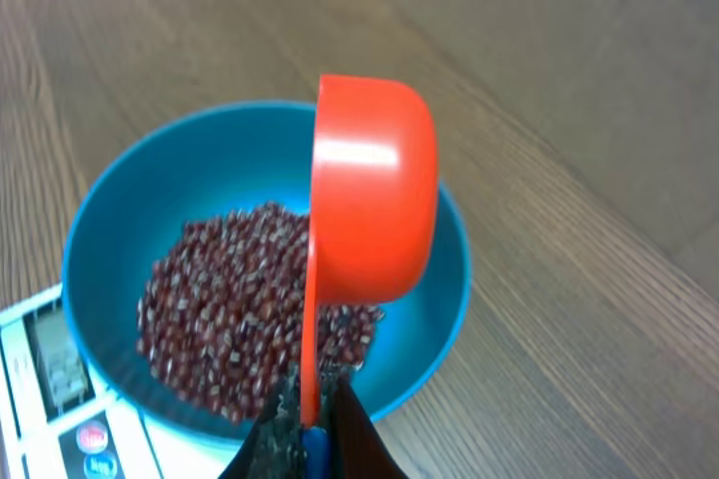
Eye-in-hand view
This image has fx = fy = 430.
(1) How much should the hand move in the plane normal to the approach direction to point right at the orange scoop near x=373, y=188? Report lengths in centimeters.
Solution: 1.1 cm right, then 4.1 cm up.
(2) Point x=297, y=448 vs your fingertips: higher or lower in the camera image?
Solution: Lower.
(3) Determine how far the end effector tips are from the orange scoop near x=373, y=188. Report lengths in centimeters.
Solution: Approximately 4.7 cm.
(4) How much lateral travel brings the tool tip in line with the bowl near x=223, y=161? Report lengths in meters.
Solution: 0.057 m left.
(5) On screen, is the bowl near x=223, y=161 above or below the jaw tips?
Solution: Above.
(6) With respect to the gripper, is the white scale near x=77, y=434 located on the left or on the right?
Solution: Left.
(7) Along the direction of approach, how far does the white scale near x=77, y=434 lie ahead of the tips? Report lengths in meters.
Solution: Approximately 0.077 m.
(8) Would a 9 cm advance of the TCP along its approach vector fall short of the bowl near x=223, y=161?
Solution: Yes.
